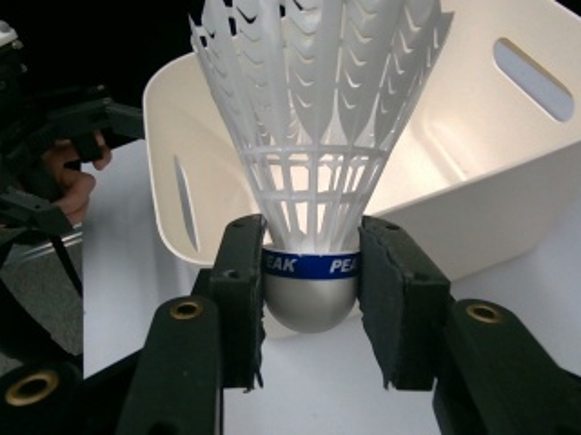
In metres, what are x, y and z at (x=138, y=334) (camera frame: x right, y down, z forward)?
(-0.130, 0.100, 0.330)

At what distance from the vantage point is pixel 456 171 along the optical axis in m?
0.363

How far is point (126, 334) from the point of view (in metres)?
0.332

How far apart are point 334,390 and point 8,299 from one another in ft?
1.349

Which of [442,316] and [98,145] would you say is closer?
[442,316]

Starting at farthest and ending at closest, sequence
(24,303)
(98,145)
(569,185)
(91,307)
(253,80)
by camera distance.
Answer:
(24,303) > (91,307) > (98,145) > (569,185) > (253,80)

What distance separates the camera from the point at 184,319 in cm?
6.3

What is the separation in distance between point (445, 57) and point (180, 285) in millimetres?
308

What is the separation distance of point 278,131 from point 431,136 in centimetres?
35.1

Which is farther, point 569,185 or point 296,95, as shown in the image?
point 569,185

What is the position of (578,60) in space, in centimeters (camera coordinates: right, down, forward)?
(17.0, -9.3, 24.1)

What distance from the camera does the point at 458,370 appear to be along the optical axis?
0.217ft

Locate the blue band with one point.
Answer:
(309, 265)

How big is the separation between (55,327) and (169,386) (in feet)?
4.165

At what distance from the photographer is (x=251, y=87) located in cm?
7.0

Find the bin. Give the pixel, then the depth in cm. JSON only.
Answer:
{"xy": [469, 182], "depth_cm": 18.5}

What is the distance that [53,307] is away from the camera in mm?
1131

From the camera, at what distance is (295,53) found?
6.7 cm

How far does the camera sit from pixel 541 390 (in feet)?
0.172

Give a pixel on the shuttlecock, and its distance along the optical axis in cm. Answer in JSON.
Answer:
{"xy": [315, 116], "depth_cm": 7.1}
